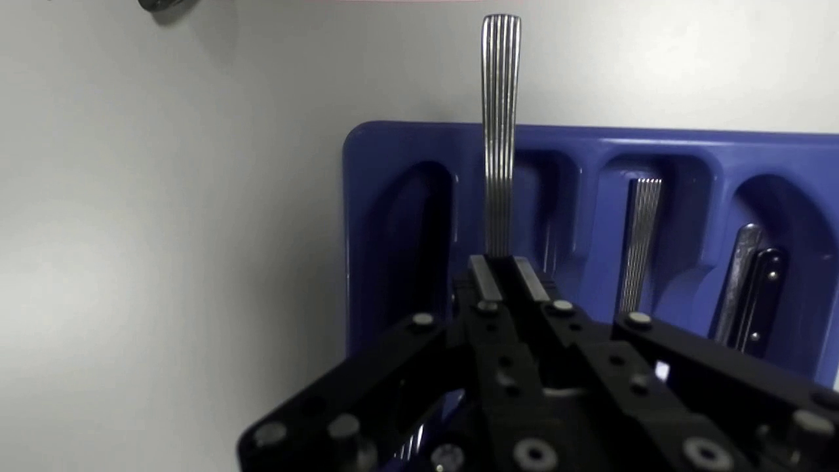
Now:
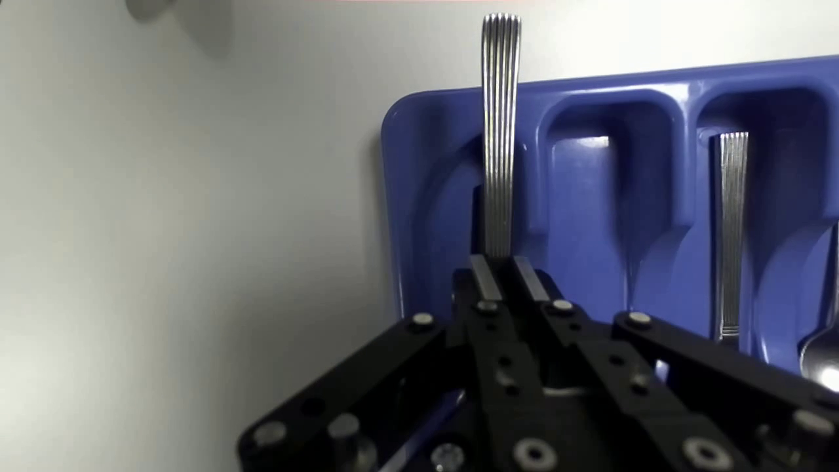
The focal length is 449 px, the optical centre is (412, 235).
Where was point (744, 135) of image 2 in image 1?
[658, 182]
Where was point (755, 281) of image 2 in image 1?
[653, 306]
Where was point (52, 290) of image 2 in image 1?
[82, 240]
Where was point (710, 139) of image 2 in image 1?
[630, 181]
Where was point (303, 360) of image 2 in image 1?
[275, 322]
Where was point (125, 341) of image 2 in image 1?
[137, 288]
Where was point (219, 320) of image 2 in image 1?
[211, 281]
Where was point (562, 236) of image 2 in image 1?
hidden
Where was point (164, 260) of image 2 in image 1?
[170, 227]
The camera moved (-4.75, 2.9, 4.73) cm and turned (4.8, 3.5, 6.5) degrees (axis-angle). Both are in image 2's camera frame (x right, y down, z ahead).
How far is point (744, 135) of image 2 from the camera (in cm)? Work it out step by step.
In image 1: (658, 182)
Lens distortion: small
Without the rotation = (658, 182) rotated by (-4.8, -3.5, -6.5) degrees = (616, 196)
Disparity in x = 616 − 744 = -128 px
Pixels from centre = 616 − 412 = 204 px
Depth = (focal length × move right − pixels from centre × move ahead) / disparity = (449 × (-4.75) − 204 × 4.73) / (-128) = (-2132.75 − 964.92) / (-128) = -3097.67 / (-128) = 24.2 cm
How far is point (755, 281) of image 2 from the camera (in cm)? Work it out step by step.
In image 1: (653, 306)
Lens distortion: small
Without the rotation = (653, 306) rotated by (-4.8, -3.5, -6.5) degrees = (630, 316)
Disparity in x = 630 − 755 = -125 px
Pixels from centre = 630 − 412 = 218 px
Depth = (focal length × move right − pixels from centre × move ahead) / disparity = (449 × (-4.75) − 218 × 4.73) / (-125) = (-2132.75 − 1031.14) / (-125) = -3163.89 / (-125) = 25.3 cm
